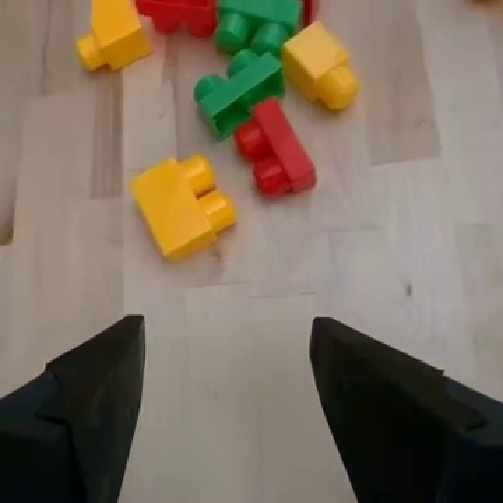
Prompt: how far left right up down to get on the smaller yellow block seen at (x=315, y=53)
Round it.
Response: Right 0.08 m, then up 0.08 m

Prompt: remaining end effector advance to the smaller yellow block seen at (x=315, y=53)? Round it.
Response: Approx. 0.25 m

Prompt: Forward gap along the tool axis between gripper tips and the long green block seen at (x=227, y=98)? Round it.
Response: Approx. 0.24 m

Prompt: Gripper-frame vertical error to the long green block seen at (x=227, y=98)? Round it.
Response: Up 0.05 m

